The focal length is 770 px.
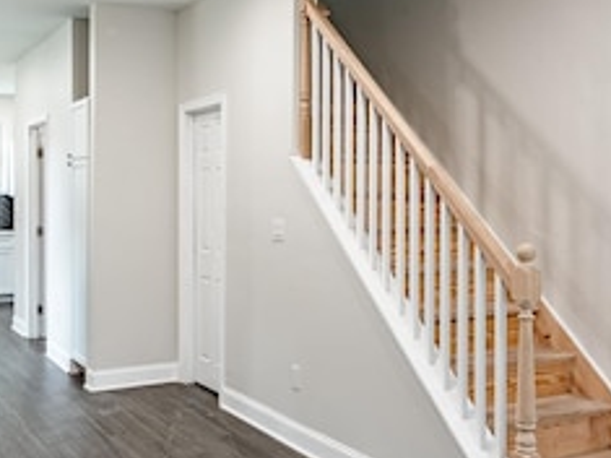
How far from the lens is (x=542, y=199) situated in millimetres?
4000

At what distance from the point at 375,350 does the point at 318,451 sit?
73cm

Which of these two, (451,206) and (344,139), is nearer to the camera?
(451,206)

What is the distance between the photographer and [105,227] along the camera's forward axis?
5.21 metres

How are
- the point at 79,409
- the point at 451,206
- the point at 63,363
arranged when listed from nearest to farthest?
the point at 451,206 → the point at 79,409 → the point at 63,363

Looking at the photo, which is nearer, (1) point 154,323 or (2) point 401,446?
(2) point 401,446

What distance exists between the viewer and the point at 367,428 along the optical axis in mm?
3678

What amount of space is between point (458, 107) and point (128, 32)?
2.34m

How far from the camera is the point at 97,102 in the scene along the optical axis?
17.0ft

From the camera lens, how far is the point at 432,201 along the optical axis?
3.28 m

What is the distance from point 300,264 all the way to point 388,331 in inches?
32.1

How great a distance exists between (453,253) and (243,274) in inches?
49.3

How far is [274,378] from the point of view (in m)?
4.42

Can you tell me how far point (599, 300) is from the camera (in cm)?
377

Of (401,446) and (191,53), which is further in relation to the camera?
(191,53)

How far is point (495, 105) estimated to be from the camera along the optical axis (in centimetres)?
426

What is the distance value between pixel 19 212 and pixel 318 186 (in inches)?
170

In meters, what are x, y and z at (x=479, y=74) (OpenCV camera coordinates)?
(0.94, -0.86, 4.34)

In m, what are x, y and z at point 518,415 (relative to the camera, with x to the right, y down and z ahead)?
(0.78, 0.69, 3.01)

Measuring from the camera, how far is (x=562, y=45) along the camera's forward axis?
3.88m

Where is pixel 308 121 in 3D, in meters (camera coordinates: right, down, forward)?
(0.00, -0.60, 4.23)

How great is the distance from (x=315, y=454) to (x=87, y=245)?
230cm

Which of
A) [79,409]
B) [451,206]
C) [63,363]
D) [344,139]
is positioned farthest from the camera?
[63,363]
